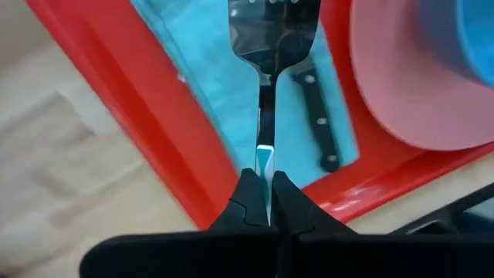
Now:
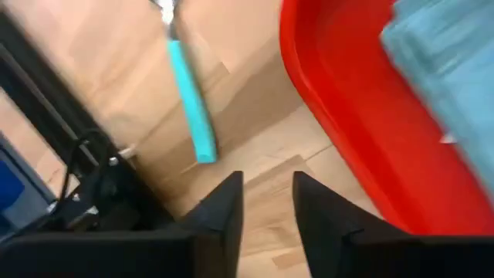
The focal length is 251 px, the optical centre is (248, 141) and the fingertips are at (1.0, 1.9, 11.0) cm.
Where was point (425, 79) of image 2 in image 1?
[154, 21]
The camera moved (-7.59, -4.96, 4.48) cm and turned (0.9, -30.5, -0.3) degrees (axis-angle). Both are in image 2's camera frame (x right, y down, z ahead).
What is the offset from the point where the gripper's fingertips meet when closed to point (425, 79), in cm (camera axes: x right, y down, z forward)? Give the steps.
In image 1: (154, 21)
Lens distortion: small
Without the rotation = (154, 21) rotated by (-0.9, 30.5, 0.3) degrees = (293, 31)
Disparity in x = 293 - 425 = -132 px
Pixels from centre = 293 - 248 = 45 px
Depth = (focal length · move right - pixels from centre · move ahead) / disparity = (251 · (-7.59) - 45 · 4.48) / (-132) = (-1905.09 - 201.6) / (-132) = -2106.69 / (-132) = 16.0 cm
Right of the camera = (x - centre x) · depth / focal length = (425 - 248) · 16.0 / 251 = 11.3 cm
Down from the camera = (y - centre y) · depth / focal length = (79 - 141) · 16.0 / 251 = -4.0 cm
Offset = (right, down, depth) - fingertips = (11.3, -4.0, 16.0) - (1.0, 1.9, 11.0) = (10.3, -5.9, 5.0) cm
If I closed now, would that point be between the fingertips? no
